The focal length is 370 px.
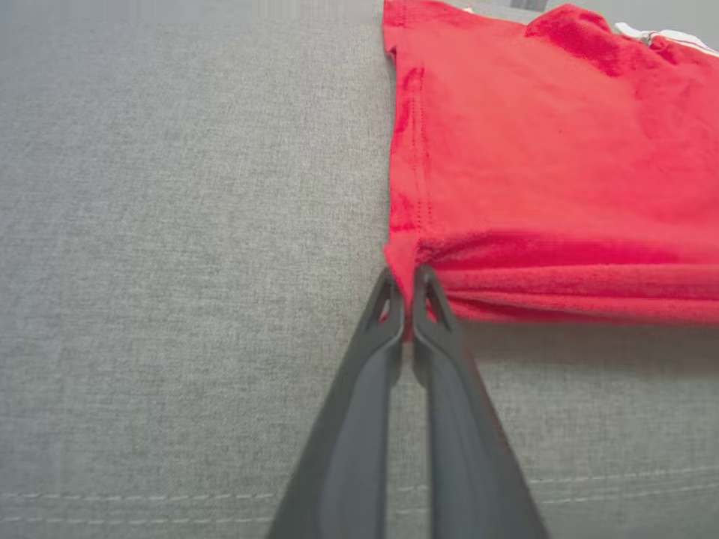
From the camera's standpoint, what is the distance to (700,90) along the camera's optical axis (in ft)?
0.75

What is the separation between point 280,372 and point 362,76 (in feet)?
0.61

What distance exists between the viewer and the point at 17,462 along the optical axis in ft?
0.38

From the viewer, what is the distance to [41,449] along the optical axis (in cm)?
11.8

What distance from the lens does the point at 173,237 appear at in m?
0.15

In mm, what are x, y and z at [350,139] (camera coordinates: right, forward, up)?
(-4, 188, 68)

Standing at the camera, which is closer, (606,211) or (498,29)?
(606,211)

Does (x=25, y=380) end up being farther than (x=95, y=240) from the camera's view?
No

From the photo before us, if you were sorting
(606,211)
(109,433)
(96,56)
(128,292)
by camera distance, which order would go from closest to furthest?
1. (109,433)
2. (128,292)
3. (606,211)
4. (96,56)

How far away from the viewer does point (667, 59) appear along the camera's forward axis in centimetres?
25.3

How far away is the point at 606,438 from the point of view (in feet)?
0.41

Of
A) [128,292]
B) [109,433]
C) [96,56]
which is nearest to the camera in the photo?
[109,433]

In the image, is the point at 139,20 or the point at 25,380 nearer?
the point at 25,380

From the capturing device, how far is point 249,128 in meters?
0.19

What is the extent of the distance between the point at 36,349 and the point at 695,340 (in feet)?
0.83

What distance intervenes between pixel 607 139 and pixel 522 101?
0.190 ft

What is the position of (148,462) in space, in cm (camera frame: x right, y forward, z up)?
(-6.5, 11.8, -5.9)

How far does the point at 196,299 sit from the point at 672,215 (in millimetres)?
235

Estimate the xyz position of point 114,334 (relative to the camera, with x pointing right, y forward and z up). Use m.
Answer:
(-0.085, 0.134, -0.023)

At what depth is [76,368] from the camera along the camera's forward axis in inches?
5.05

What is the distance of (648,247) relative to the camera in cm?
14.7

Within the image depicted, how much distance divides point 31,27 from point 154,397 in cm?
31.3

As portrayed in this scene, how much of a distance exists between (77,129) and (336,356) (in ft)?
0.57
